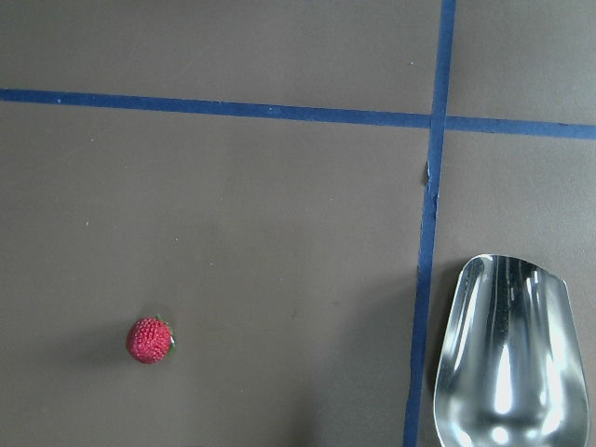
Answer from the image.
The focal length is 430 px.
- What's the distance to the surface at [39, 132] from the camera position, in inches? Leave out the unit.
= 13.0
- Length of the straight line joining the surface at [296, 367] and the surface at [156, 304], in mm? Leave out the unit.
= 115
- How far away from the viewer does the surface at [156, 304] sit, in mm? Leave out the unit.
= 325
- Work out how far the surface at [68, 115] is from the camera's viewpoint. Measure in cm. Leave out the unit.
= 32.8
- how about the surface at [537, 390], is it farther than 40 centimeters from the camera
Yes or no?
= no
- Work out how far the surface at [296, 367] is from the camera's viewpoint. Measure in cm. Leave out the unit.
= 31.8
